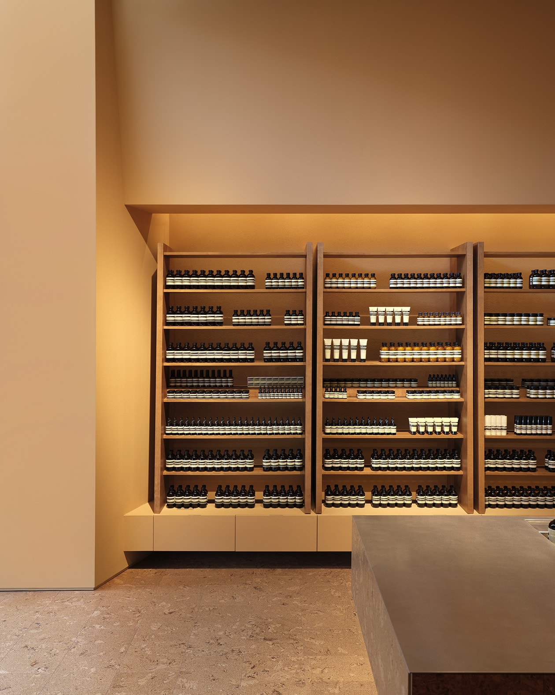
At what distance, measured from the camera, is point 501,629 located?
50.6 inches

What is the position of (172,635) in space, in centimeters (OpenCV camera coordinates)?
(-67, 182, 321)

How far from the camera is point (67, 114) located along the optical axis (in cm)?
379

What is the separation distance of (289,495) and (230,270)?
222 cm

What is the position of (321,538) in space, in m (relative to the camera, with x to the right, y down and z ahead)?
(0.37, 1.59, 4.22)

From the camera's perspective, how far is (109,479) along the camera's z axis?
4.02 meters

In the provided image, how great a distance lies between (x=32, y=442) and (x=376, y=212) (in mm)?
3378

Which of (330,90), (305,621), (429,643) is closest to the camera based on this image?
(429,643)

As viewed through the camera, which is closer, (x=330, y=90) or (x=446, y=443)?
(x=330, y=90)

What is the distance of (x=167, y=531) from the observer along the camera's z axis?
4.23m

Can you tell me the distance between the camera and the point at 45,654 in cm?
300

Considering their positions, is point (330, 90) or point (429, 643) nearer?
point (429, 643)

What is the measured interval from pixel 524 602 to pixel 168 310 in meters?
3.85

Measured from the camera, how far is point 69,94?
12.4 feet

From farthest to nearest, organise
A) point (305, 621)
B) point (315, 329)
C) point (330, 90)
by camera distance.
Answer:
point (315, 329) → point (330, 90) → point (305, 621)

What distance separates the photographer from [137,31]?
159 inches

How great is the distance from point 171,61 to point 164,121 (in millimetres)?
454

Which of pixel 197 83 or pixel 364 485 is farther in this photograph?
pixel 364 485

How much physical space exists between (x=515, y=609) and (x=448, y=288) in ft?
11.2

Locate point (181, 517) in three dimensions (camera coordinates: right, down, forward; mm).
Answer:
(-803, 1419, 4234)

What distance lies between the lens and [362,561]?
6.34ft

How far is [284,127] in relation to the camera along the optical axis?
4.13m

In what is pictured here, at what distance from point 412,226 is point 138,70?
2833 mm
